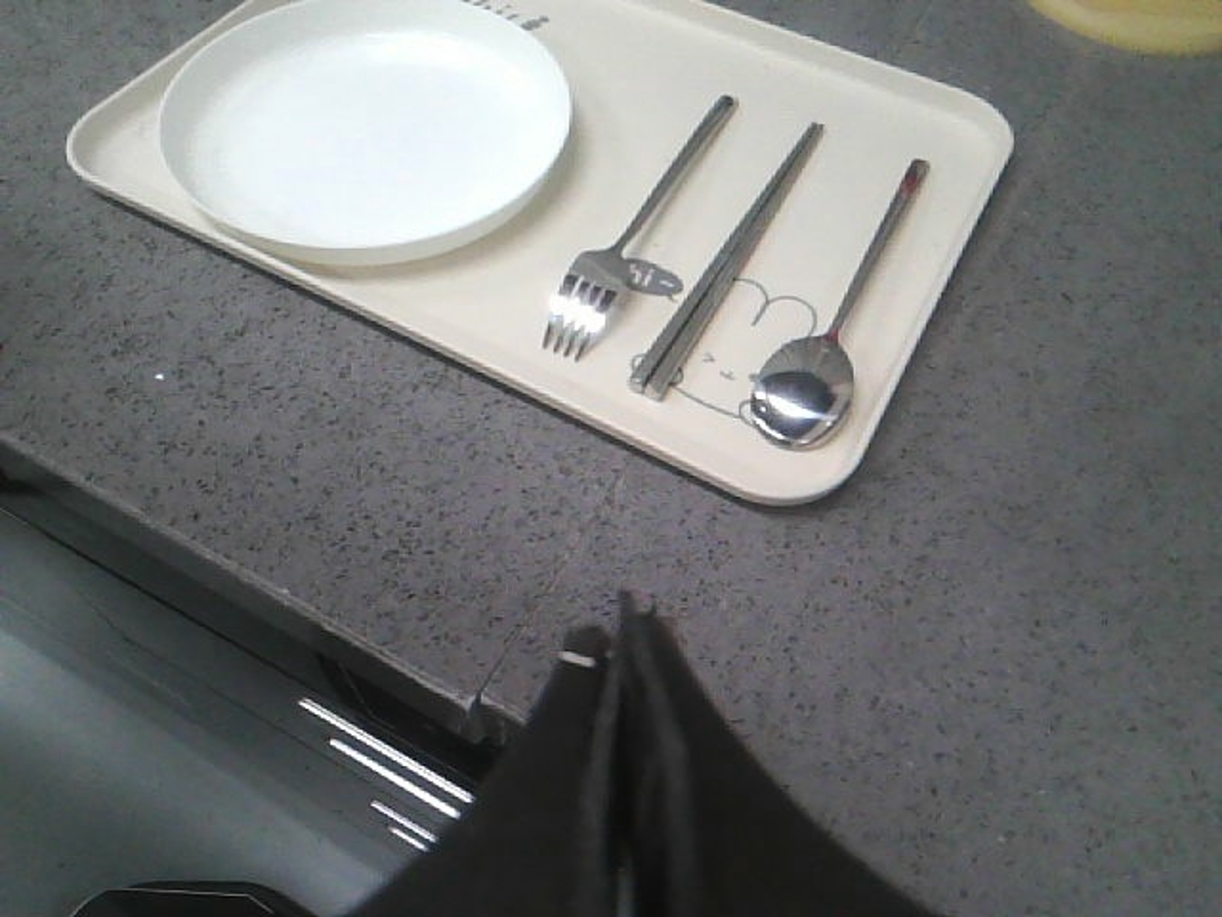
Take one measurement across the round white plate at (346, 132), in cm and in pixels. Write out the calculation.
Actual size ≈ 18.3 cm
Edge pixels: (161, 132), (568, 132)
Size in pixels = 568 - 161 = 407 px
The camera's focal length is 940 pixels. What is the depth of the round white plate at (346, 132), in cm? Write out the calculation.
Distance = focal length × actual size / size in pixels = 940 × 18.3 / 407 = 42.3 cm
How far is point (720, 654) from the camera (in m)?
0.311
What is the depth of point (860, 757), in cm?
29.3
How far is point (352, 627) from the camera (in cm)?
31.0
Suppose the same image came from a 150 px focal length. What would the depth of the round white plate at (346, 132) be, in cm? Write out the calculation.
Distance = focal length × actual size / size in pixels = 150 × 18.3 / 407 = 6.7 cm
